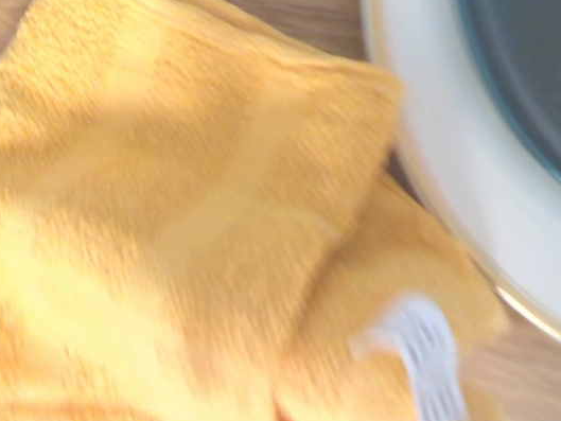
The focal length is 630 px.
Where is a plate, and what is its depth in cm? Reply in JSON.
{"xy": [470, 171], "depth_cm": 21.5}
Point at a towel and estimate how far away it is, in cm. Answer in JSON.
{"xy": [159, 176], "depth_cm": 19.7}
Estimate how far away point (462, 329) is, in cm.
18.6
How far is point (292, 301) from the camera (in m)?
0.171
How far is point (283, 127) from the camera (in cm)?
19.7
